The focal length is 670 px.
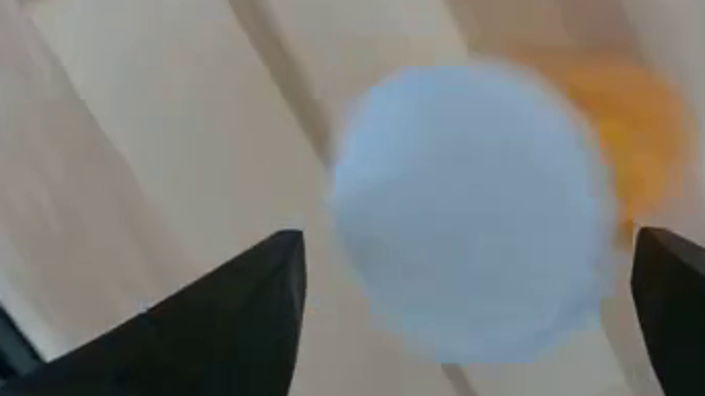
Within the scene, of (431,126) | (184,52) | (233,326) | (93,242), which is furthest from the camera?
(93,242)

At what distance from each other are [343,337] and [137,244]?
6.0cm

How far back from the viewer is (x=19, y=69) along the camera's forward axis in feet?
0.536

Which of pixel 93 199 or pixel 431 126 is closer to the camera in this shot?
pixel 431 126

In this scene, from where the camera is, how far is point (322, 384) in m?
0.194

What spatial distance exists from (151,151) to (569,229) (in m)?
0.108

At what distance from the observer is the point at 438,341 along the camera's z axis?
11.2 cm

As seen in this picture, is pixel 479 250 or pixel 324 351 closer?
pixel 479 250

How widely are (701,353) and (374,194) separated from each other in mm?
52

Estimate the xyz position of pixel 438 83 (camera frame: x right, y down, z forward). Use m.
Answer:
(0.013, -0.018, 0.102)

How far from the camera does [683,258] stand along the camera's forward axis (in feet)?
0.290

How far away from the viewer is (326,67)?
0.156 metres

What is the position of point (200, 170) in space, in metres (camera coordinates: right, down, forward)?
(-0.037, -0.007, 0.170)

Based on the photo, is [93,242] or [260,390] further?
[93,242]

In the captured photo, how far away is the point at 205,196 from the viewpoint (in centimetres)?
17.3

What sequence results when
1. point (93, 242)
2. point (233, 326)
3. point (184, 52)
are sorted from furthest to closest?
point (93, 242), point (184, 52), point (233, 326)

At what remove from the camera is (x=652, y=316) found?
9.7 cm

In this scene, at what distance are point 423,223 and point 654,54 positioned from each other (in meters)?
0.080

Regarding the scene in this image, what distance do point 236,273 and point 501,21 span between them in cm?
9.1

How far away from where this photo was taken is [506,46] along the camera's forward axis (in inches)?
5.89

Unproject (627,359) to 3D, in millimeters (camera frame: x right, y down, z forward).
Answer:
(76, 44, 182)

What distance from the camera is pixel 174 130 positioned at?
0.545 feet

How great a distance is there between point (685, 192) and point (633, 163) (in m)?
0.016
